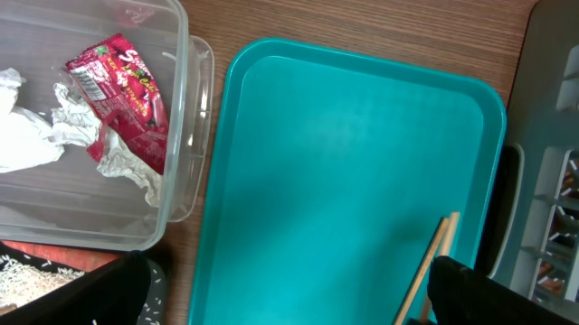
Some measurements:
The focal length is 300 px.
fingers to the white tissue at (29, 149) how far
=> 12.3 in
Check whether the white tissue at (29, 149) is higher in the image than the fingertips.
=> yes
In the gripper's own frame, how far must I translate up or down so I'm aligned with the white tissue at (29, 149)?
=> down by 1.5 in
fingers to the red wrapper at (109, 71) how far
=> 10.6 in
